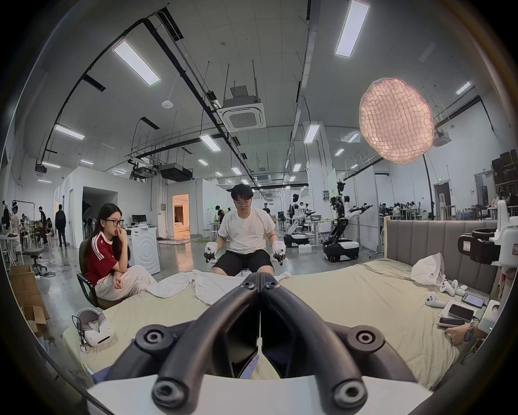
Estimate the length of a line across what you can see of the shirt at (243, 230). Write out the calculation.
Actual size ≈ 57.8 cm
Edge pixels: (219, 234), (274, 227)
Apparent size = √((274 − 219)² + (234 − 227)²) = 55 px
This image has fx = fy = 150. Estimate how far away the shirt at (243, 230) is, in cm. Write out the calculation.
Depth = focal length × actual size / apparent size = 150 × 57.8 / 55 = 157.6 cm
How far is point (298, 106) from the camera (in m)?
4.135
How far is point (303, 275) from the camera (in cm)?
109.3
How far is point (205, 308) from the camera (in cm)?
68.8
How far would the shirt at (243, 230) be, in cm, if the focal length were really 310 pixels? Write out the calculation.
Depth = focal length × actual size / apparent size = 310 × 57.8 / 55 = 325.8 cm
